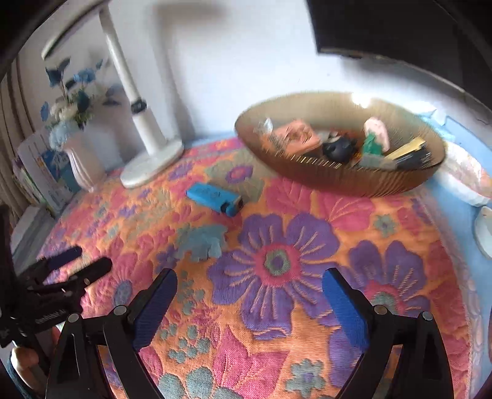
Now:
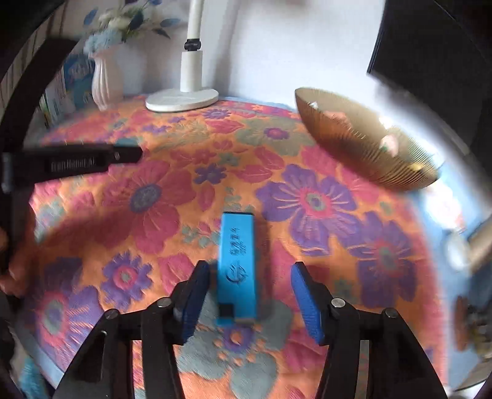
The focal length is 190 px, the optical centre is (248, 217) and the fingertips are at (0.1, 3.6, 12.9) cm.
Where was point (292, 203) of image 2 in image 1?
[246, 275]
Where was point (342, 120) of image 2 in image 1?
[300, 130]
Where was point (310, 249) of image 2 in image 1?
[264, 331]
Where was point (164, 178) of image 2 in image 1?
[133, 273]
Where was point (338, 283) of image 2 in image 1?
[298, 368]
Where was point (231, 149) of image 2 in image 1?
[189, 218]
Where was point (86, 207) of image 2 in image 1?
[86, 306]
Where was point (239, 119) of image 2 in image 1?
[201, 170]
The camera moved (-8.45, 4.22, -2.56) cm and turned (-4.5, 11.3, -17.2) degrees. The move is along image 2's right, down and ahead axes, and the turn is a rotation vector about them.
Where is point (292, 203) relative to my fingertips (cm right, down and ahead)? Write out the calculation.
Same point in image 1: (246, 275)
Lens distortion: small
Corrected for the turn = (246, 275) rotated by (4.5, -11.3, 17.2) degrees = (194, 252)
Parallax in x = 194 − 292 = -98 px
Pixels from centre = 194 − 248 = -54 px
Depth = (focal length × move right − pixels from centre × move ahead) / parallax = (190 × (-8.45) − (-54) × (-2.56)) / (-98) = (-1605.5 − 138.24) / (-98) = -1743.74 / (-98) = 17.8 cm
Right of the camera ≈ 4.3 cm
Down from the camera ≈ -1.4 cm
Offset = (right, down, depth) − fingertips = (4.3, -1.4, 17.8) − (0.1, 3.6, 12.9) = (4.2, -5.0, 4.9) cm
Between the fingers? no
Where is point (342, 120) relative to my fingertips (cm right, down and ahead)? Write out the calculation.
Same point in image 1: (300, 130)
Lens distortion: too large to triangulate
Depth by eye ≈ 22.1 cm
Right of the camera ≈ 13.5 cm
Down from the camera ≈ -13.9 cm
Offset = (right, down, depth) − fingertips = (13.5, -13.9, 22.1) − (0.1, 3.6, 12.9) = (13.4, -17.5, 9.2) cm
Between the fingers? no
